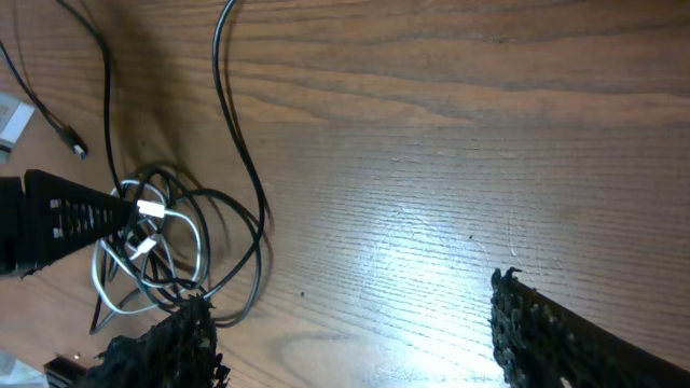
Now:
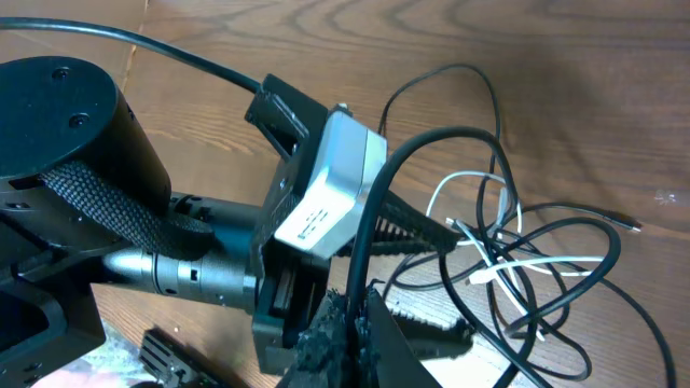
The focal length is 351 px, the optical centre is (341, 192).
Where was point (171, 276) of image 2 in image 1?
out of view
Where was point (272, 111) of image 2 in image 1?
moved
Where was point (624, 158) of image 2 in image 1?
out of view
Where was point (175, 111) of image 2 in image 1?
out of view
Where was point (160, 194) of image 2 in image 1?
moved
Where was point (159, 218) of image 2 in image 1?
moved
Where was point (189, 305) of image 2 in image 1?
[78, 328]
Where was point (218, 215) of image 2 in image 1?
moved
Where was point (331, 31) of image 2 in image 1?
out of view
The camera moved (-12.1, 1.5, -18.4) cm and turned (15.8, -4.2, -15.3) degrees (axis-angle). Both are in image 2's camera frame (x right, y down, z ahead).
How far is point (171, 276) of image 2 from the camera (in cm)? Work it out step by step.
In image 1: out of view, so can't triangulate
Depth ~ 17.2 cm
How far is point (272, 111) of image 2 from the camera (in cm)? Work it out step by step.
In image 1: it moved, so can't triangulate
Depth ~ 14.2 cm
